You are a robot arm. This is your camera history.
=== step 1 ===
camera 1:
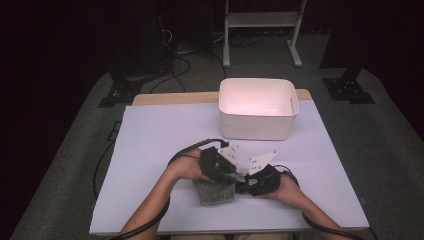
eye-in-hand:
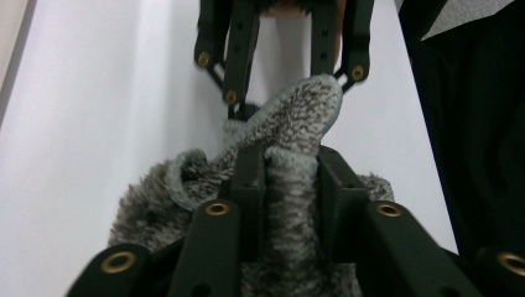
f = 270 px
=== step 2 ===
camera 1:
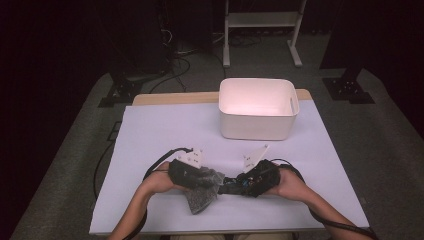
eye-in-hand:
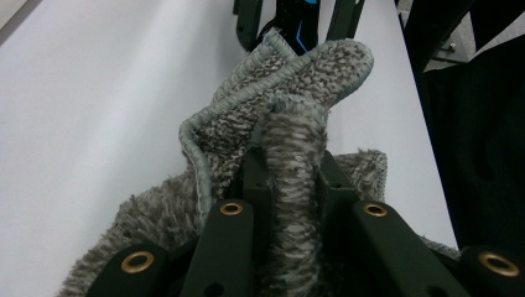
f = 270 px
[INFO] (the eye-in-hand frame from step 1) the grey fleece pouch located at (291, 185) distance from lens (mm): 89
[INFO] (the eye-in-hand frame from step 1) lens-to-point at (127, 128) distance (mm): 192
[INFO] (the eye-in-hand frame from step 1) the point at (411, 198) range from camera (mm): 181
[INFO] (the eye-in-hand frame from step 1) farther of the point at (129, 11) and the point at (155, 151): point at (129, 11)
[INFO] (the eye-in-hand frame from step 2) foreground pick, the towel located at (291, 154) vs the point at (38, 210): towel located at (291, 154)
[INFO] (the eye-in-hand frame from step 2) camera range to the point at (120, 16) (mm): 214
